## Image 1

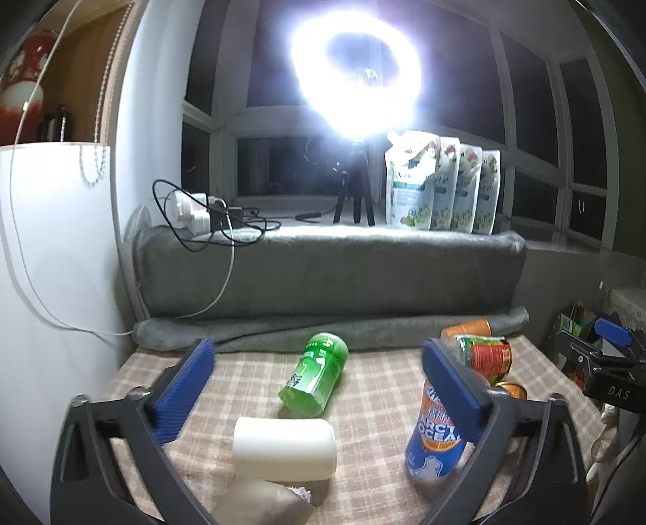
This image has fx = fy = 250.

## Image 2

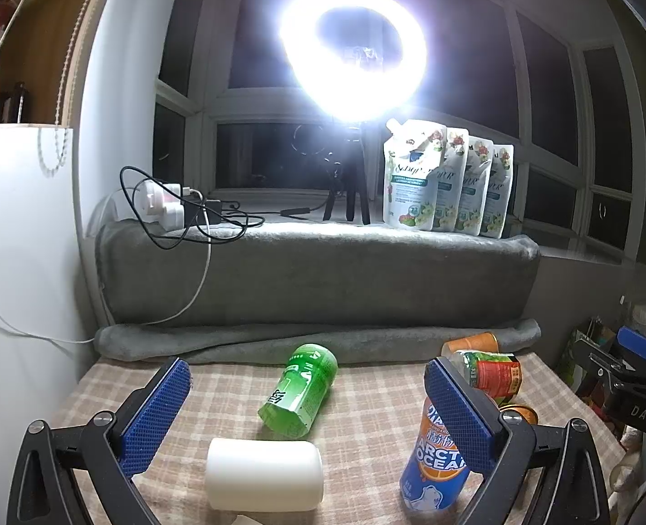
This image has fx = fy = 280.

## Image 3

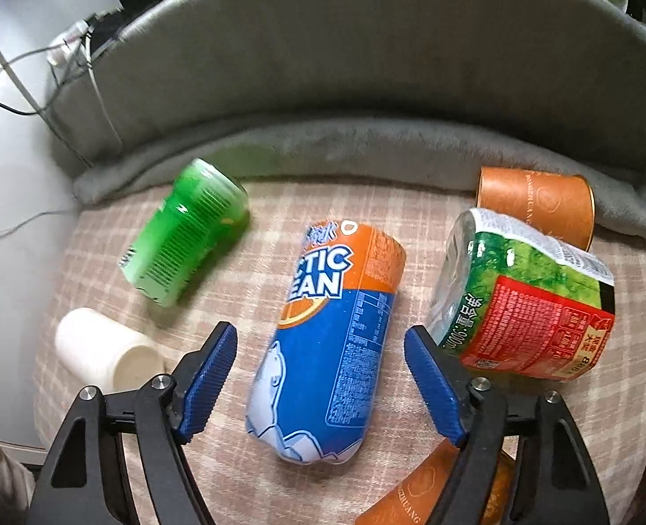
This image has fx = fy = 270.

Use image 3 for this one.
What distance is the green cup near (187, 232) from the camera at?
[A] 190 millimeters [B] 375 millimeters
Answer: A
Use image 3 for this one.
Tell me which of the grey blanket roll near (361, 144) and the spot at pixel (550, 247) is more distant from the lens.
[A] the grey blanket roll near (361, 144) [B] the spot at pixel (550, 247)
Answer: A
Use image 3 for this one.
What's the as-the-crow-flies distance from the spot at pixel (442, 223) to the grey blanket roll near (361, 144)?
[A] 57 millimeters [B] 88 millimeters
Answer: B
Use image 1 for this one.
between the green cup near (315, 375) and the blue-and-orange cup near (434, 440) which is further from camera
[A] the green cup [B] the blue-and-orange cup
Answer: A
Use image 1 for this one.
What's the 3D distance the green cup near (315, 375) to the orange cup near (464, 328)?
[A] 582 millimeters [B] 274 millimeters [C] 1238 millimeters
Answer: B
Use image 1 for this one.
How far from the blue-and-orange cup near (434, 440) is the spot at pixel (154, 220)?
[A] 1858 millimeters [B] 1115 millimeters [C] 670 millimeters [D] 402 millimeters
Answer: C
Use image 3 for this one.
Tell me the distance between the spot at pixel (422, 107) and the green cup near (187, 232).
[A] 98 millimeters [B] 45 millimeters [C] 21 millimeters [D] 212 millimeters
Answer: D
